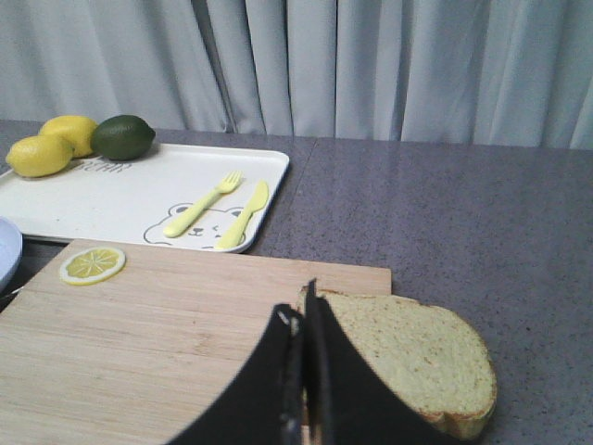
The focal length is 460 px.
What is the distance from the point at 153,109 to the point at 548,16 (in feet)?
2.063

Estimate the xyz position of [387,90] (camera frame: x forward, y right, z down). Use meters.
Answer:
(0.711, 0.146, -0.189)

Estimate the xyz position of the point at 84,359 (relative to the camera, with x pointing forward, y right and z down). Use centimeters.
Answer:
(34.7, -15.7, 11.1)

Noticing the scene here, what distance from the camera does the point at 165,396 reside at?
0.317m

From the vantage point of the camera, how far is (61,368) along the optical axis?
34.0cm

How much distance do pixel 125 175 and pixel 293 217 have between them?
0.261m

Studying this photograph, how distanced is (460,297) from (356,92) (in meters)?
0.405

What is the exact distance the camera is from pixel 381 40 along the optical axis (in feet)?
2.223

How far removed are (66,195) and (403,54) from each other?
0.513 metres

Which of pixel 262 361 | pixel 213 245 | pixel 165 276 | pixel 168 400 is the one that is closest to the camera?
pixel 262 361

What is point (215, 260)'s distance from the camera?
1.470ft

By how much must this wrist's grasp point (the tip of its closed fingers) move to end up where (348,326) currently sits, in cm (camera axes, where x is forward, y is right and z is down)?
(22.9, 3.9, 5.5)

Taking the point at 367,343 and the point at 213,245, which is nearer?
the point at 367,343

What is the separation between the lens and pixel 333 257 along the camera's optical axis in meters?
0.478

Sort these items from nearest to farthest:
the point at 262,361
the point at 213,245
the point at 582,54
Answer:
the point at 262,361, the point at 213,245, the point at 582,54

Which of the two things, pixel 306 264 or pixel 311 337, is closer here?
pixel 311 337

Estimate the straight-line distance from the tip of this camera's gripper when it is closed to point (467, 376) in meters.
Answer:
0.235

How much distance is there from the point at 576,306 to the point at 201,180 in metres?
0.455

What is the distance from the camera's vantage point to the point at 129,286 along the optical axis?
418 mm

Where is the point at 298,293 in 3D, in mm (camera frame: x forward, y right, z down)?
(404, 5, 72)

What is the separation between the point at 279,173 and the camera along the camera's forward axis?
637mm

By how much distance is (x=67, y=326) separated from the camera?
37.6 cm

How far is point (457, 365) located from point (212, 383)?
170 mm

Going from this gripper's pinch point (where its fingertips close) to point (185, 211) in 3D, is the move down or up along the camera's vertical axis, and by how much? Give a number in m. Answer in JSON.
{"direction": "up", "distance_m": 0.032}

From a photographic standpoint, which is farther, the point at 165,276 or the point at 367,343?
the point at 165,276

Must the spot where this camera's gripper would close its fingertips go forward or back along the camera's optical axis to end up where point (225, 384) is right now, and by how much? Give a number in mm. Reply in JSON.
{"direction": "forward", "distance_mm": 207}

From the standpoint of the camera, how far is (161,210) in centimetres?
55.8
